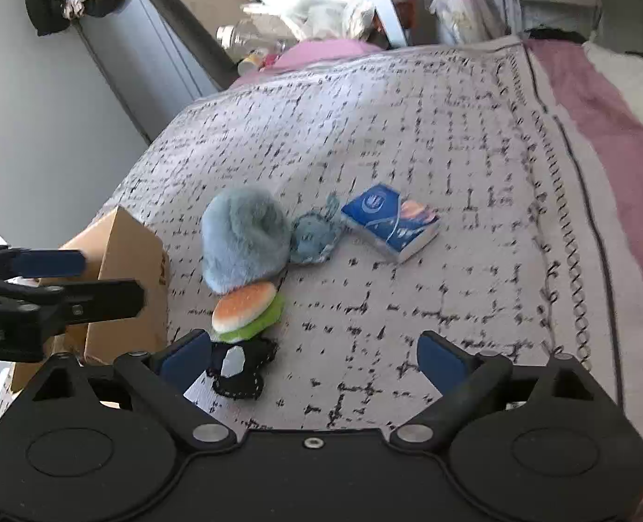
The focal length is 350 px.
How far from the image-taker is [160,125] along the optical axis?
5.053 ft

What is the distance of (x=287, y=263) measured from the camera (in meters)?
0.311

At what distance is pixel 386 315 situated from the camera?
0.258 m

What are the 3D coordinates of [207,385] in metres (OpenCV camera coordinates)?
(-0.095, 0.105, 0.269)

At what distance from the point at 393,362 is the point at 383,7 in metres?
0.728

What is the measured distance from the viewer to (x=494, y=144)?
33.3 centimetres

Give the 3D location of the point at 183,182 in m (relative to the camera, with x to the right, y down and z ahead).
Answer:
(-0.222, -0.125, 0.520)

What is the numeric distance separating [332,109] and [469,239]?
319 millimetres

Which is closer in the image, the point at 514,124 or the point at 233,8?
the point at 514,124

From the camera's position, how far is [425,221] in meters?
0.276

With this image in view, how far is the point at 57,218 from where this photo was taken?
1.212 metres

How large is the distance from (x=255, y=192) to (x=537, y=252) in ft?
0.798

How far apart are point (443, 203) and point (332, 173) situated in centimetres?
13.3

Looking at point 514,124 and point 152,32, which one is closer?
point 514,124

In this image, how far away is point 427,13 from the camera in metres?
0.775

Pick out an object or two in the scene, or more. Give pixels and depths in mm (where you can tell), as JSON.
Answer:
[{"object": "small blue knitted toy", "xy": [315, 233], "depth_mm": 308}, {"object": "grey wardrobe", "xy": [24, 105]}, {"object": "soft burger toy", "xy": [248, 310], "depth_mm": 260}, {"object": "open cardboard box", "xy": [134, 256], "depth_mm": 330}, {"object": "fluffy blue plush", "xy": [245, 238], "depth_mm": 270}, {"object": "blue tissue pack", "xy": [389, 222], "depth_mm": 281}]

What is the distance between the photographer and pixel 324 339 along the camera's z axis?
10.30 inches

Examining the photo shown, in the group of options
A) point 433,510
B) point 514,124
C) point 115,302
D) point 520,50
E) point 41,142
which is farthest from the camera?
point 41,142
